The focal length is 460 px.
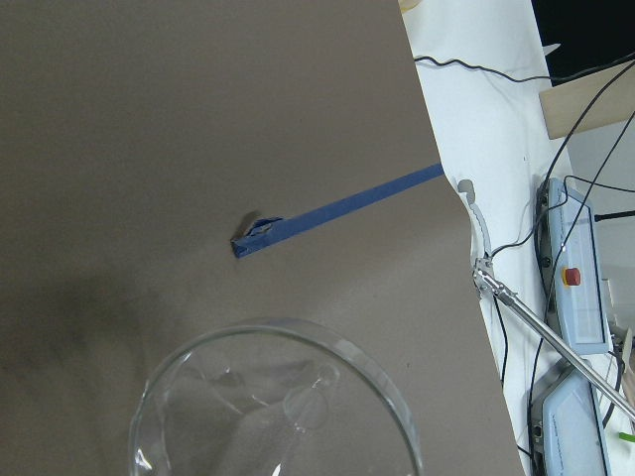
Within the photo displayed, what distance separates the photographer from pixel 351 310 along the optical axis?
294mm

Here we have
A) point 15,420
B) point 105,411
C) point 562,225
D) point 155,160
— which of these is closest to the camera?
point 15,420

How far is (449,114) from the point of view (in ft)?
2.067

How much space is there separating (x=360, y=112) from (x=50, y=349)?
0.786 feet

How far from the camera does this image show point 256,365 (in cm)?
21.3

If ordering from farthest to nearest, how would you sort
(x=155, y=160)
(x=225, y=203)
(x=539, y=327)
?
(x=539, y=327), (x=225, y=203), (x=155, y=160)

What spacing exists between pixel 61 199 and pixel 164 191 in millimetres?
44

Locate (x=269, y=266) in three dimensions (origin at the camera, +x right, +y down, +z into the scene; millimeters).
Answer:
(-27, 14, 253)

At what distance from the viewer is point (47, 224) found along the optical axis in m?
0.181

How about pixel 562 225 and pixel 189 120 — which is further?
pixel 562 225

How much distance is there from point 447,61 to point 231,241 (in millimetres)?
528

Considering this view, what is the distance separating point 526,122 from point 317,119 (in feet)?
2.162

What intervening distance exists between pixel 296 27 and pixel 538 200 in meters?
0.650

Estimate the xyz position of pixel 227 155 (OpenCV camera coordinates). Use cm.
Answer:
(-4.8, -4.5, 24.3)

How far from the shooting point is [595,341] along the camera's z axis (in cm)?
83.4

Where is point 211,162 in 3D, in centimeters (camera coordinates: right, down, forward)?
(-5.4, -4.0, 23.6)

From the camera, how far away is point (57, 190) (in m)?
0.185

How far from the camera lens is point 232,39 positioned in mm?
256

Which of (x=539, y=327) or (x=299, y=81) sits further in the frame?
(x=539, y=327)

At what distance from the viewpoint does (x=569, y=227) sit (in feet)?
2.589

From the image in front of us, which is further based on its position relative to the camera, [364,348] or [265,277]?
[364,348]

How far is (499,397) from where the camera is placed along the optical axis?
41.1 centimetres

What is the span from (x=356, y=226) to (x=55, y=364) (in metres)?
0.191
